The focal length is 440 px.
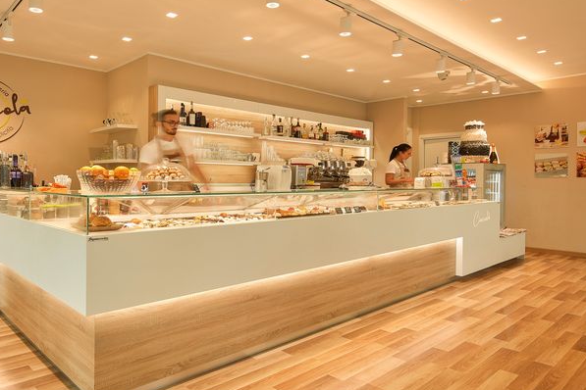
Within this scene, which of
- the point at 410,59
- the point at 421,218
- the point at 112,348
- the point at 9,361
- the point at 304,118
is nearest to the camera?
the point at 112,348

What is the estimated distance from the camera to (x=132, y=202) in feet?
7.96

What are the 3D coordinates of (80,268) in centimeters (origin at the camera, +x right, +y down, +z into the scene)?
(-109, 38, 218)

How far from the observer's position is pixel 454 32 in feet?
19.0

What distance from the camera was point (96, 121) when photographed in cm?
664

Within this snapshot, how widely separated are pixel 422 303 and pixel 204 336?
2634mm

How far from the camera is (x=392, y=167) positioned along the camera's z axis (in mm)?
6356

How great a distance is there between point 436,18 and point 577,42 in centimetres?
238

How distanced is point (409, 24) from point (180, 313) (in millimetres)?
3960

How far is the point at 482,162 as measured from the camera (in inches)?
292

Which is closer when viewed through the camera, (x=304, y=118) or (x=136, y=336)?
(x=136, y=336)

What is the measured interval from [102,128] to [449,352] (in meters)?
5.26

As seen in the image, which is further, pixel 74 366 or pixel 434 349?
pixel 434 349

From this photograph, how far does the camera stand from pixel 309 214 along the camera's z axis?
3497 millimetres

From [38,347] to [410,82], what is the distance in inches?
271

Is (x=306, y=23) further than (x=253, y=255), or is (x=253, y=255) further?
(x=306, y=23)

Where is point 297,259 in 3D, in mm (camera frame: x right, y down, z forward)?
(34, 485, 3298)

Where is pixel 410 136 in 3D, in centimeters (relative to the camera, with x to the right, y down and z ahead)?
(269, -134, 1028)

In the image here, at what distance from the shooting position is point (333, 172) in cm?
487

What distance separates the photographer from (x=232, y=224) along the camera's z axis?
9.26 ft

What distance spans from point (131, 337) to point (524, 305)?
401cm

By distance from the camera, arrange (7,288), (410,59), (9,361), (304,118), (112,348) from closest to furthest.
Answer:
(112,348) → (9,361) → (7,288) → (410,59) → (304,118)

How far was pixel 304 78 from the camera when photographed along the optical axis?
7.39 metres
